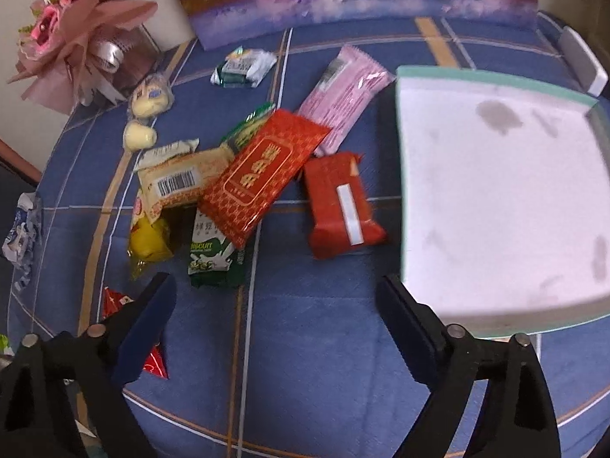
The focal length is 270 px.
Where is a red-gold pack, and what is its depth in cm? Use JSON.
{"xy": [243, 193], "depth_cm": 20.3}
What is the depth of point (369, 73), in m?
0.20
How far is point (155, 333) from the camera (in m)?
0.08
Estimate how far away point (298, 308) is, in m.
0.19
